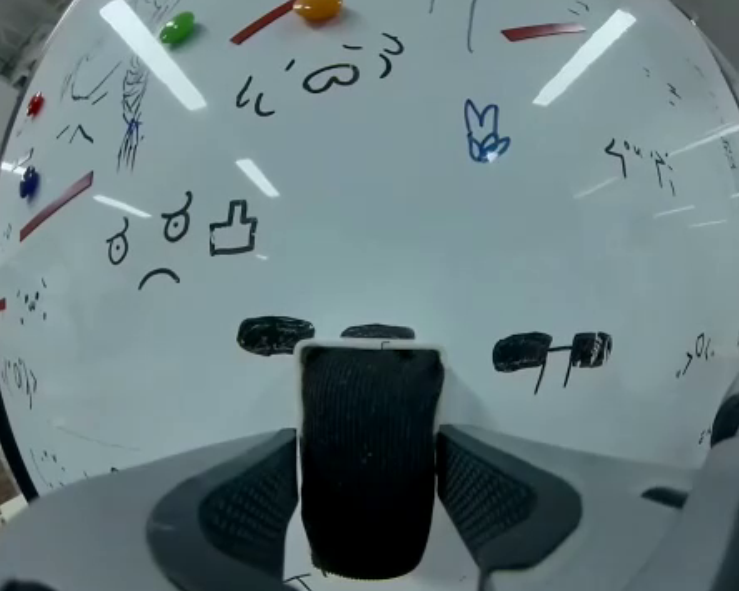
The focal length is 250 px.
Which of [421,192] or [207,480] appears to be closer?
[207,480]

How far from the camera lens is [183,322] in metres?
0.109

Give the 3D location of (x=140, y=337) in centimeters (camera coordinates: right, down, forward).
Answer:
(-12.6, 2.1, 10.8)

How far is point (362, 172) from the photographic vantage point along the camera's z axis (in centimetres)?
10.9

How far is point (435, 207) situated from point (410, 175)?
1.9 cm

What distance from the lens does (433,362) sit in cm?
7.9

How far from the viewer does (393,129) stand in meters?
0.109

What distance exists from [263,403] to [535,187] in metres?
0.173

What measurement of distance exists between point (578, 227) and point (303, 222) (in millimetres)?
141

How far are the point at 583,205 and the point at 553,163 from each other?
2.8 centimetres

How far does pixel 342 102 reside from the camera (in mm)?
108

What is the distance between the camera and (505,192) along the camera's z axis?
0.361 ft

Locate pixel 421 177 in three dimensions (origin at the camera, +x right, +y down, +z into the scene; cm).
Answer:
(2.4, -5.5, 11.0)

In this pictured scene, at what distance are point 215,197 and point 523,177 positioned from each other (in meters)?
0.153

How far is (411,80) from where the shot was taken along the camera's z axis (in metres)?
0.109

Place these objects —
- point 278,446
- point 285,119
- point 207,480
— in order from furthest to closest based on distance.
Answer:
point 285,119 → point 278,446 → point 207,480

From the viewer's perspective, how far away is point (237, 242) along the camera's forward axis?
10.9 centimetres

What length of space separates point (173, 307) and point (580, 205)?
0.221 m

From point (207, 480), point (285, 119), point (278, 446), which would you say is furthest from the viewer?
point (285, 119)

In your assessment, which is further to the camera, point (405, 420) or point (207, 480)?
point (405, 420)

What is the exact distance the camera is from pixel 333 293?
0.360ft

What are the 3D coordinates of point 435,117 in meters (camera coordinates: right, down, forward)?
(0.032, -0.089, 0.109)
